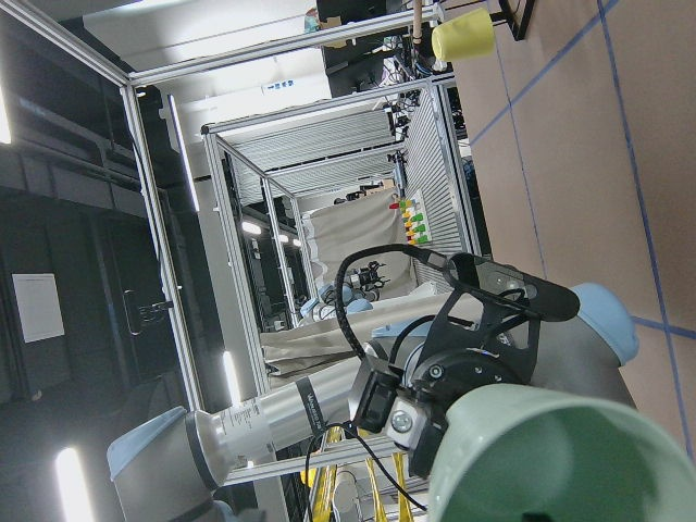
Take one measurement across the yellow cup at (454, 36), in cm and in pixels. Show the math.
Real size ≈ 9.7 cm
Edge pixels: (431, 41), (492, 29)
Apparent size = √((492 − 431)² + (41 − 29)²) = 62 px
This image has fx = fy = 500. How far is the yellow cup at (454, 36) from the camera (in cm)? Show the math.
Distance = focal length × real size ÷ apparent size = 500 × 9.7 ÷ 62 = 78.2 cm
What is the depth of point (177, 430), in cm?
60.1
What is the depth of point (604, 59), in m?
0.637
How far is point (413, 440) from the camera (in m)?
0.290
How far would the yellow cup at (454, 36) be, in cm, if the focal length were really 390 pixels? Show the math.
Distance = focal length × real size ÷ apparent size = 390 × 9.7 ÷ 62 = 61.0 cm
